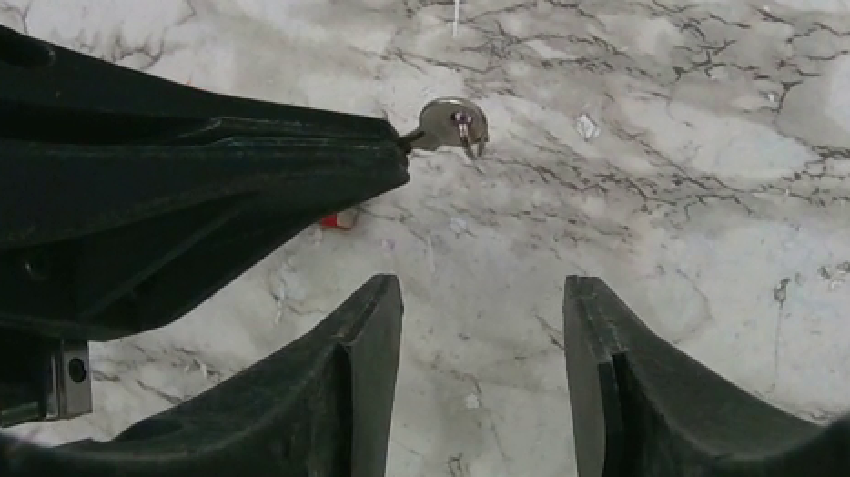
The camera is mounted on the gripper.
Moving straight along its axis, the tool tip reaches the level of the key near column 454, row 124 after 41 millimetres.
